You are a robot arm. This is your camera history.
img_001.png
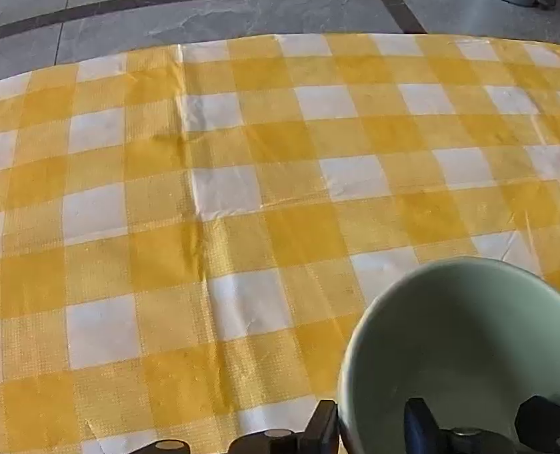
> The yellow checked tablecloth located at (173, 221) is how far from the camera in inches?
8.5
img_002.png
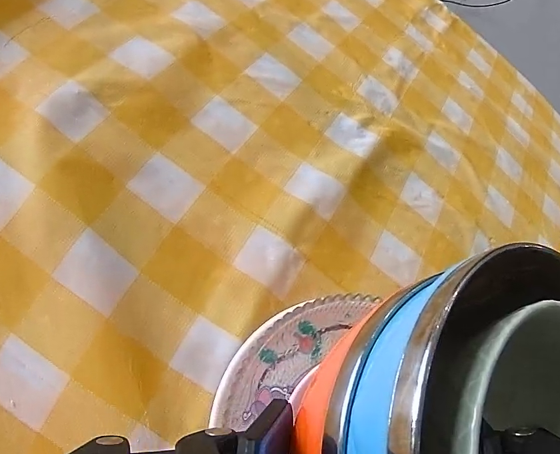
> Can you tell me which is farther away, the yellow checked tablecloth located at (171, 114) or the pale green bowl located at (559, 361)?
yellow checked tablecloth
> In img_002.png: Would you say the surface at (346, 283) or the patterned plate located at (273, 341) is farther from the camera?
surface at (346, 283)
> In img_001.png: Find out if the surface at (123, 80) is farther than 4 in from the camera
Yes
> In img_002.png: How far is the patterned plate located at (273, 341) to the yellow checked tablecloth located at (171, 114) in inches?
5.1
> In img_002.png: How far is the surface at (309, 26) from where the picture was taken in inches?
13.3
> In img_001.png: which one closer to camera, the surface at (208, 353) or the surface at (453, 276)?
surface at (453, 276)
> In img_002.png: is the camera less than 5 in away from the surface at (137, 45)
No
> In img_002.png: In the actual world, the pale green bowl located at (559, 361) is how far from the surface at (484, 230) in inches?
7.6
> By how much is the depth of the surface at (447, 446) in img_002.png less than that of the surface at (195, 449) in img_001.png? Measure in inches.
2.5
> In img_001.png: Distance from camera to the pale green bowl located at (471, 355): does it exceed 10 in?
No
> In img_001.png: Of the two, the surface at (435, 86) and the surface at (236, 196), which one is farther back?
surface at (435, 86)
